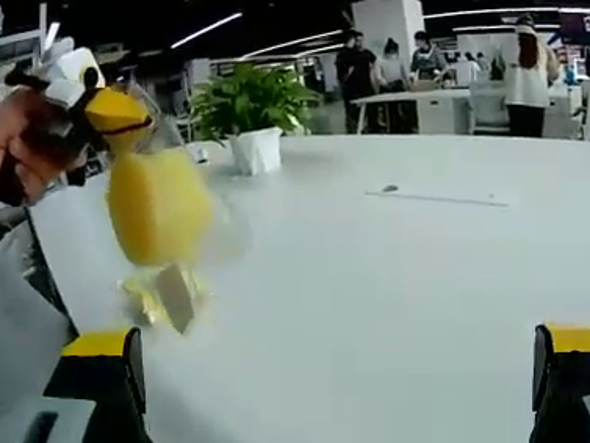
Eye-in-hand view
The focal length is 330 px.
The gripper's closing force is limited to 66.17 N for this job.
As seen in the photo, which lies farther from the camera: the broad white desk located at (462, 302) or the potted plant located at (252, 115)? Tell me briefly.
I'd go with the potted plant.
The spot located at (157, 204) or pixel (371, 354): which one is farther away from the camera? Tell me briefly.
I'd go with pixel (371, 354).
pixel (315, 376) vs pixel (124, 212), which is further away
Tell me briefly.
Farther: pixel (315, 376)
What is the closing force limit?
The closing force limit is 66.17 N.
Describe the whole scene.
A wide white table fills most of the view, with a leafy plant in a white pot near its far edge and a blurry yellow object by a hand on the left. Two black gripper fingers with yellow tops show at the bottom. Several people stand near other desks in the office-like room behind.
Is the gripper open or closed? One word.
Open
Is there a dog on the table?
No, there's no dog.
